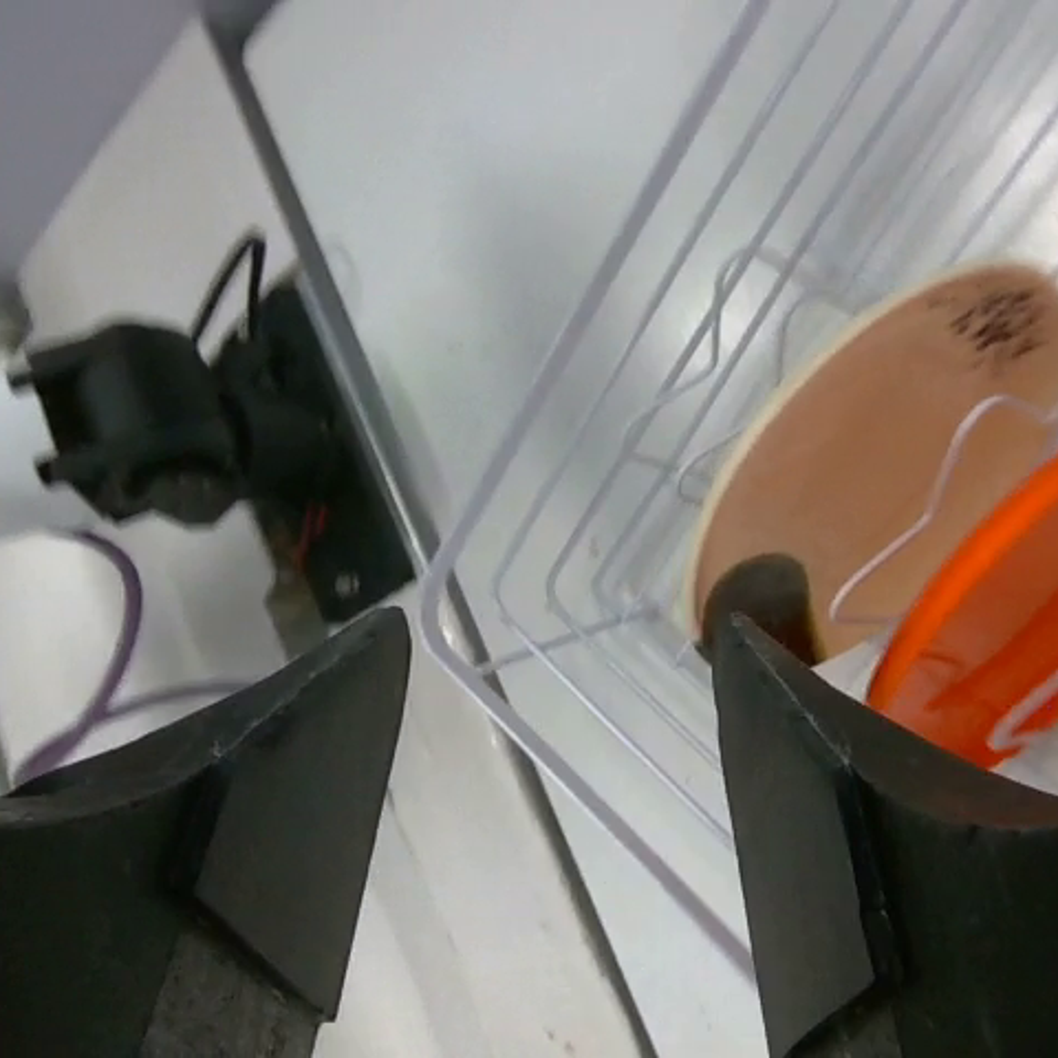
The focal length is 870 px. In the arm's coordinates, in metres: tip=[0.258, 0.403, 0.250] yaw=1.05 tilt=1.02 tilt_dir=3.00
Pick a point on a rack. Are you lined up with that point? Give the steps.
Rack: at (862, 148)
Where the gripper would land if it went straight down: (873, 589)
Offset right in the picture ≈ 0.002 m
Offset up in the picture ≈ 0.169 m
Picture right, in the arm's axes = (cos(yaw), sin(yaw)) = (cos(1.05), sin(1.05)) = (0.498, 0.867)
Picture up, in the arm's axes = (-sin(yaw), cos(yaw)) = (-0.867, 0.498)
Move = offset right × picture right + offset up × picture up = 0.002 × (0.498, 0.867) + 0.169 × (-0.867, 0.498) = (-0.146, 0.086) m
Goal = tip + move = (0.258, 0.403) + (-0.146, 0.086) = (0.112, 0.489) m
Distance to move = √((-0.146)² + 0.086²) = 0.169 m
Lined up (within 0.02 m)? 0.169 ≥ 0.02, so no
